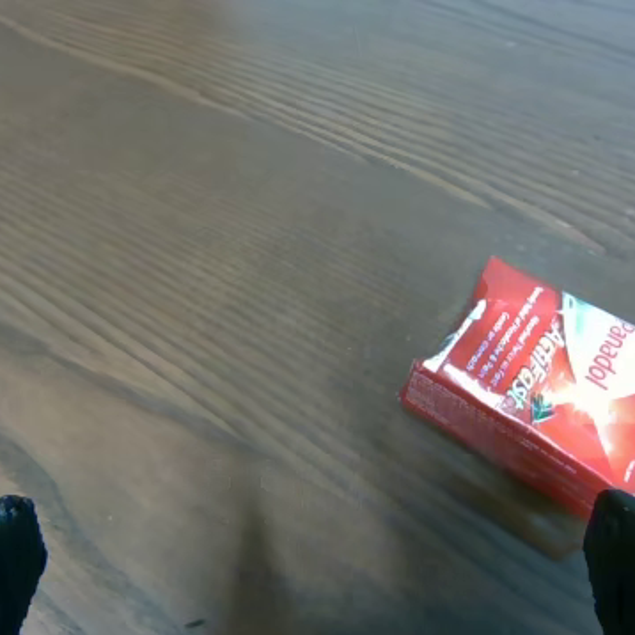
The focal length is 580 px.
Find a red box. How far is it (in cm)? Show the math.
Pixel: (547, 384)
Edge pixels: (504, 467), (586, 303)
Size in the image = sqrt((586 - 504)**2 + (467 - 303)**2) = 183 px
Actual size ~ 6.9 cm
Distance from the camera = focal length * actual size / size in the image = 580 * 6.9 / 183 = 21.9 cm
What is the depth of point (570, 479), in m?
0.20
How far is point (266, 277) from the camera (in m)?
0.28
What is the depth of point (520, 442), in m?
0.20
